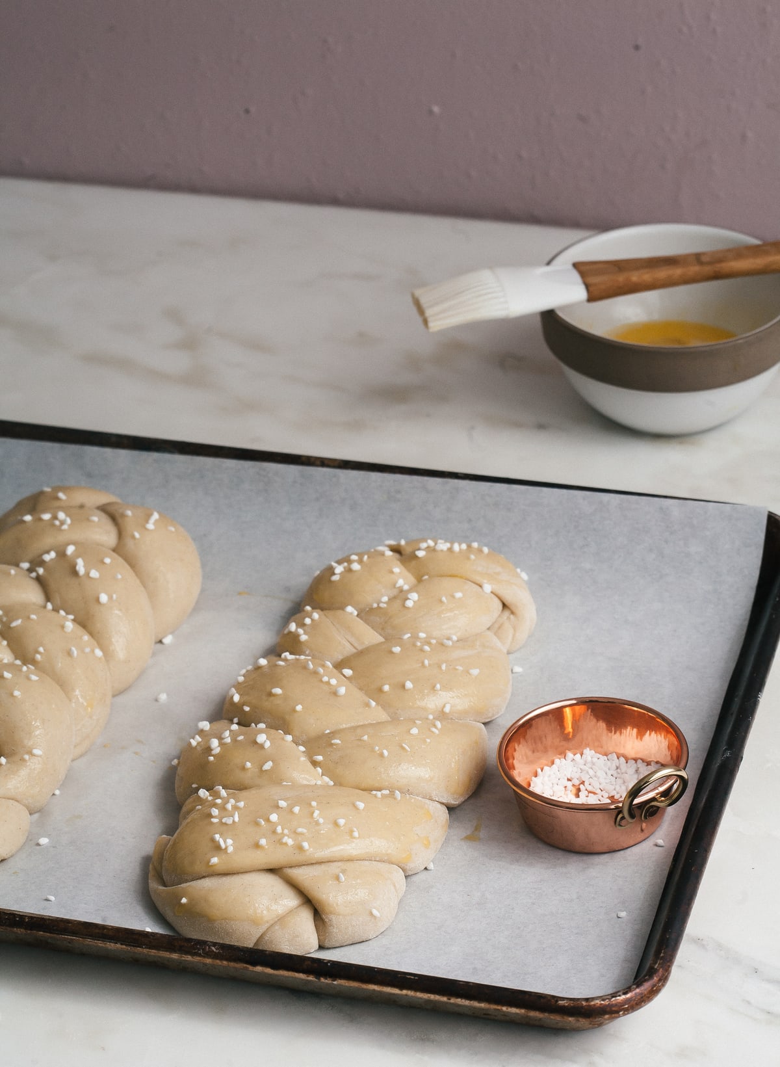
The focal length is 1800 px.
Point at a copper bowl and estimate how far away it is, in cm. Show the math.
Location: (604, 740)
Endpoints: (500, 765), (688, 776)
Size in pixels = √((688 - 500)² + (776 - 765)²) = 188 px
True size ≈ 8.6 cm
Depth = focal length · true size / size in pixels = 1800 · 8.6 / 188 = 82.3 cm
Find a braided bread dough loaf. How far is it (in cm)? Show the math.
Location: (345, 751)
Endpoints: (210, 937), (485, 549)
Size in pixels = √((485 - 210)² + (937 - 549)²) = 476 px
True size ≈ 22.0 cm
Depth = focal length · true size / size in pixels = 1800 · 22.0 / 476 = 83.2 cm
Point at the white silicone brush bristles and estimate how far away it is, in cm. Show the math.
Location: (462, 300)
Endpoints: (416, 307), (505, 292)
Size in pixels = √((505 - 416)² + (307 - 292)²) = 90 px
True size ≈ 5.0 cm
Depth = focal length · true size / size in pixels = 1800 · 5.0 / 90 = 100.0 cm
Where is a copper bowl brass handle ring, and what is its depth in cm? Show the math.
Location: (654, 802)
Endpoints: (615, 822), (685, 772)
Size in pixels = √((685 - 615)² + (822 - 772)²) = 86 px
True size ≈ 3.7 cm
Depth = focal length · true size / size in pixels = 1800 · 3.7 / 86 = 77.4 cm
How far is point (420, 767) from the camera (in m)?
0.821
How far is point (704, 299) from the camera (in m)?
1.100
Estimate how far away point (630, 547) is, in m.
0.969
